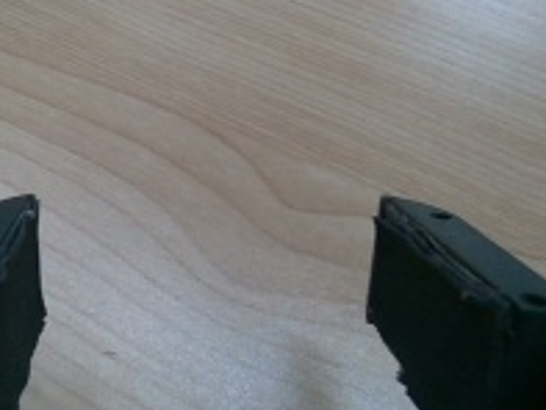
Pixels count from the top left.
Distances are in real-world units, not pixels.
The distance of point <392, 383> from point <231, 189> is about 2.3 inches.
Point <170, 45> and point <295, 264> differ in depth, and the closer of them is point <295, 264>.
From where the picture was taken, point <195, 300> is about 5.4 inches away.
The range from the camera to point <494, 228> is 6.2 inches.
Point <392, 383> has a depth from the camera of 5.3 inches.
